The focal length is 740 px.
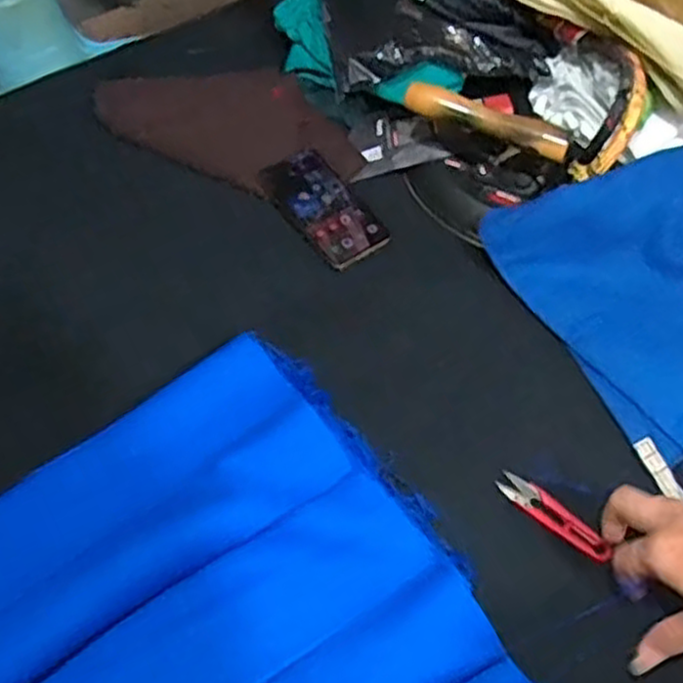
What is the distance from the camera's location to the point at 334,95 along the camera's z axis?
88.6cm

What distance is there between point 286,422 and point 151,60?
648 millimetres

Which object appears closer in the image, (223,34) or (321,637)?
(321,637)

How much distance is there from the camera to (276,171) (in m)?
0.844

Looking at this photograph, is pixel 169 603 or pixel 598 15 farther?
pixel 598 15

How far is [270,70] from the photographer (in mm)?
928

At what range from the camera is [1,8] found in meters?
0.913

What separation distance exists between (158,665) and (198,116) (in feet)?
2.019

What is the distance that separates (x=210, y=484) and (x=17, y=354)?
424mm

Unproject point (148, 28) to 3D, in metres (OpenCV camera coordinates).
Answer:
(-0.280, -0.453, 1.076)

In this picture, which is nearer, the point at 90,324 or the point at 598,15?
the point at 598,15

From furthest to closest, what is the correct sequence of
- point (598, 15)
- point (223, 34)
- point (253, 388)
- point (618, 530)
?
point (223, 34) > point (598, 15) > point (253, 388) > point (618, 530)

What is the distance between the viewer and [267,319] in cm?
83.5

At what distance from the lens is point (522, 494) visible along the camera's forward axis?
24.44 inches

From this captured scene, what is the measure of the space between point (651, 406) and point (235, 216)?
482mm

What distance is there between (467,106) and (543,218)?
13.4 cm

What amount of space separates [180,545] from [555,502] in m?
0.312

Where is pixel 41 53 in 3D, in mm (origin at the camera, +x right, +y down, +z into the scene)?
(-390, -374, 965)

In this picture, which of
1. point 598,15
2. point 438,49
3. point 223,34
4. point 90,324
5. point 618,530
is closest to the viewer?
point 618,530

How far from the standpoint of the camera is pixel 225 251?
845 mm

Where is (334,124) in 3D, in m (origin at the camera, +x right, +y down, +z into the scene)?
(-0.008, -0.254, 0.870)

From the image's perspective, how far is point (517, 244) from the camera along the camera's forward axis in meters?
0.707

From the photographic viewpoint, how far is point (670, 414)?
64.9 cm
